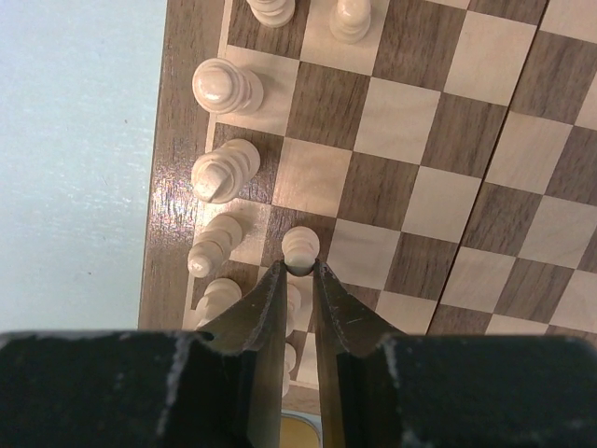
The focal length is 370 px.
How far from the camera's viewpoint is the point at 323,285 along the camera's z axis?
4.42 inches

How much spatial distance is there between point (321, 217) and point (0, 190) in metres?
0.171

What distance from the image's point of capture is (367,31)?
0.464 ft

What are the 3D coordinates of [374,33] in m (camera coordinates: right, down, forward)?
(0.028, -0.076, 0.142)

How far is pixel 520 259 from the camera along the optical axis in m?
0.170

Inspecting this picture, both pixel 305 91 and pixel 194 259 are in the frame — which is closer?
pixel 194 259

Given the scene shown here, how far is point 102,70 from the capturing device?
0.172m

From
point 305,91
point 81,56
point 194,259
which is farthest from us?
point 81,56

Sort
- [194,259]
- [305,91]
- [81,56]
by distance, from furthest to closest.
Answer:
[81,56] > [305,91] > [194,259]

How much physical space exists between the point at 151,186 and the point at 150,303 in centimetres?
6.0

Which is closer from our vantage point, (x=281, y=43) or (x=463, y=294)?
(x=281, y=43)

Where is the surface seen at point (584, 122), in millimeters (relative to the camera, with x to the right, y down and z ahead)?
(118, -43, 151)

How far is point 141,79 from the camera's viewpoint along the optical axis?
173mm

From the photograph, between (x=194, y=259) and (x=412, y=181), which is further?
(x=412, y=181)

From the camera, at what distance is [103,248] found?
0.199 m

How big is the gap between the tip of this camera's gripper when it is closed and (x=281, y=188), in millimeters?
37

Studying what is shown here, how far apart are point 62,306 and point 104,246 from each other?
49 millimetres

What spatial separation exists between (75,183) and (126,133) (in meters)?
0.040

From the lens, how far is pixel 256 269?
0.174 meters

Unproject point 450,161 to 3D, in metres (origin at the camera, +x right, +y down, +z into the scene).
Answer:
(0.063, -0.028, 0.157)

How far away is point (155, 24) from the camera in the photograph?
165mm

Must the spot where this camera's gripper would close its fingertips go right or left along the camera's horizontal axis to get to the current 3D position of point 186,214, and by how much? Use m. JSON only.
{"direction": "left", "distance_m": 0.052}

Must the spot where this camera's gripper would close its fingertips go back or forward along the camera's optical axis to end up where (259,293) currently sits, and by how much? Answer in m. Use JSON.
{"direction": "back", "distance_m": 0.045}

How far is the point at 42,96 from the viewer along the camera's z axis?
0.577 feet

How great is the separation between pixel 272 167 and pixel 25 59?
0.130 meters

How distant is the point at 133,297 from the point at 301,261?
0.121 metres

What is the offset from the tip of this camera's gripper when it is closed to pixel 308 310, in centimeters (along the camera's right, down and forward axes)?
(0.4, 2.5, 3.0)
